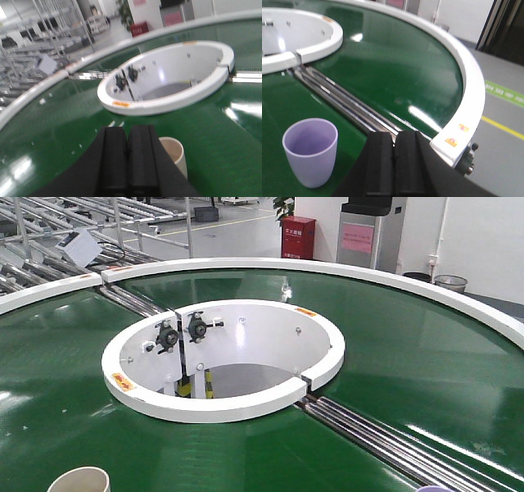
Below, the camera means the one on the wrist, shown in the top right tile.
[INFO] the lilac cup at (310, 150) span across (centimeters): 7.2
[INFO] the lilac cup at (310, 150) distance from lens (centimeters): 35.7
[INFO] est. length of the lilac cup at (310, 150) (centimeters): 11.4
